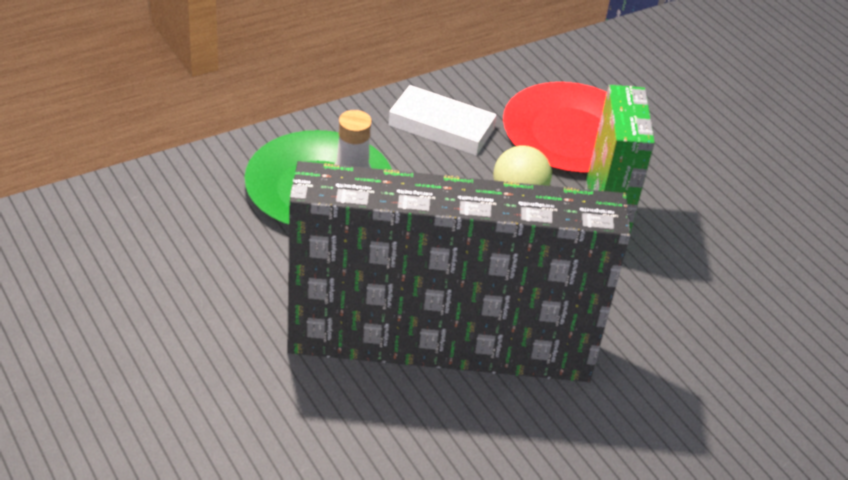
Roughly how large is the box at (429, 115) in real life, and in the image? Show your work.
Physical span ≈ 12.1 cm
Endpoints: (395, 104), (488, 135)
Span in pixels = √((488 − 395)² + (135 − 104)²) = 98 px
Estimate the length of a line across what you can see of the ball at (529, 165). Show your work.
Physical span ≈ 6.0 cm
Endpoints: (497, 162), (550, 167)
Span in pixels = √((550 − 497)² + (167 − 162)²) = 53 px
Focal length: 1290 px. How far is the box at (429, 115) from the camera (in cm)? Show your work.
Depth = focal length × physical span ÷ span in pixels = 1290 × 12.1 ÷ 98 = 159.3 cm
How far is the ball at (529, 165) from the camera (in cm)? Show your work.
Depth = focal length × physical span ÷ span in pixels = 1290 × 6.0 ÷ 53 = 146.0 cm
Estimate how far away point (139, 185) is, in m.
1.458
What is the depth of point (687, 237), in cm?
147.2
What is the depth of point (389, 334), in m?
1.269
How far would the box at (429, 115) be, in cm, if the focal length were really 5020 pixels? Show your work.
Depth = focal length × physical span ÷ span in pixels = 5020 × 12.1 ÷ 98 = 619.8 cm
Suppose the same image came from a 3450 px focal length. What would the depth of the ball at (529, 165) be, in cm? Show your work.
Depth = focal length × physical span ÷ span in pixels = 3450 × 6.0 ÷ 53 = 390.6 cm
